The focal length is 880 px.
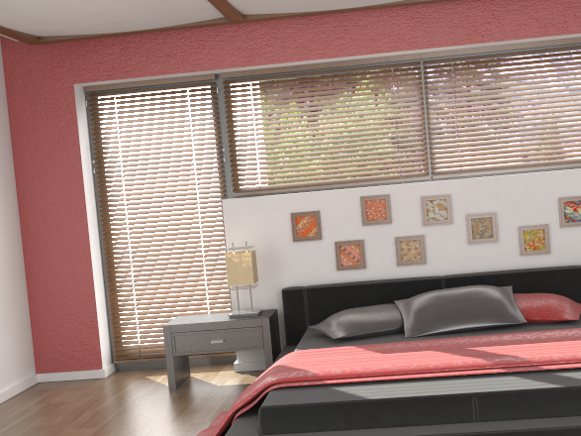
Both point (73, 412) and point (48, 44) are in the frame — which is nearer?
point (73, 412)

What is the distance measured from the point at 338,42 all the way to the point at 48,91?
6.81 ft

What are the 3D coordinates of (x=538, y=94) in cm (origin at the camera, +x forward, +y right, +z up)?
(612, 174, 86)

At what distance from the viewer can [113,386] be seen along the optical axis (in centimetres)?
598

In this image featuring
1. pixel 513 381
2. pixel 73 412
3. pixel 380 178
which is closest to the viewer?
pixel 513 381

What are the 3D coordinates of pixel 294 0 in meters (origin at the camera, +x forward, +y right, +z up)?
(5.18, 0.02, 1.27)

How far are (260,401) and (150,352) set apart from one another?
7.45ft

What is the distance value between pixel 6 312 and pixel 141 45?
2.06 meters

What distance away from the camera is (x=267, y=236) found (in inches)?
238

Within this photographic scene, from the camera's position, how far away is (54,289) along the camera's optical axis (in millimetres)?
6353

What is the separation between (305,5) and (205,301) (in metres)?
2.29

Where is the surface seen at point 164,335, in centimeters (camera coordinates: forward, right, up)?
(571, -82, -76)

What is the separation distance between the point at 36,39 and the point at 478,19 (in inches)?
117

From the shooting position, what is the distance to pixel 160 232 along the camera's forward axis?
6489 mm

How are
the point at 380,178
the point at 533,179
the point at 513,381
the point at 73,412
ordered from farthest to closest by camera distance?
the point at 380,178 → the point at 533,179 → the point at 73,412 → the point at 513,381

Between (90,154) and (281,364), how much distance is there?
9.11 feet

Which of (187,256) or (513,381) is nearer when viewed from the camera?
(513,381)

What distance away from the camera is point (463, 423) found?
144 inches

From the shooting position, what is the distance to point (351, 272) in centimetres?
599

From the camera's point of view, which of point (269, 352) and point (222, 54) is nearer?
point (269, 352)

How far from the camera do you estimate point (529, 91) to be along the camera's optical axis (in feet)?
20.0

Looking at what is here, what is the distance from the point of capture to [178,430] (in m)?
4.69

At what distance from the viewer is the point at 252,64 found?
6.11 metres
